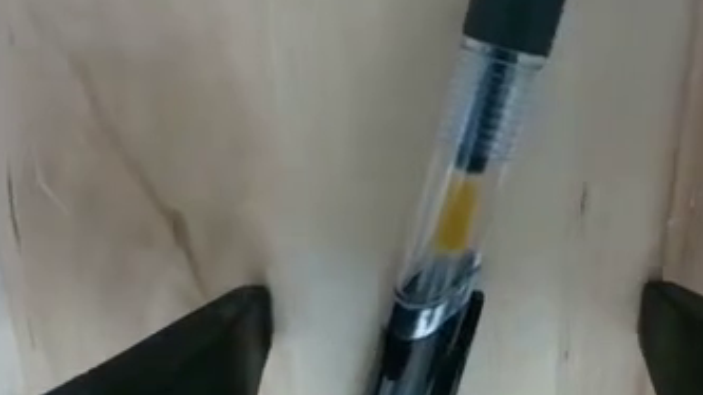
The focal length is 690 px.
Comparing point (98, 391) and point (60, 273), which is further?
point (60, 273)

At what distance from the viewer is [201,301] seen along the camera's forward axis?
0.102 m

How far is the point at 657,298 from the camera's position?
0.321 feet

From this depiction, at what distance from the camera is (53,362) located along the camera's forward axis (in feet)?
0.352

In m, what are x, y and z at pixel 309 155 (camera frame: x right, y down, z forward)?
(-0.006, -0.006, 0.093)

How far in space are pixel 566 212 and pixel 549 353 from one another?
2.3 cm

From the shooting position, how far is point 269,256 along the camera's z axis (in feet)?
0.325

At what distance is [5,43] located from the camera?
0.295 ft

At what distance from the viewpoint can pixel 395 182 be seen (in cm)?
9.4

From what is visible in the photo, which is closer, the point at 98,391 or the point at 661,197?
the point at 98,391

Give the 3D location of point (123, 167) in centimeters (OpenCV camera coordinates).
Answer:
(-3.1, -0.4, 9.5)

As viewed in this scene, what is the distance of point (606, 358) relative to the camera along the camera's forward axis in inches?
4.03

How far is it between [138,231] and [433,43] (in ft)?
0.161

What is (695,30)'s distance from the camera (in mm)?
85

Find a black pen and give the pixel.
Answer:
(486, 127)
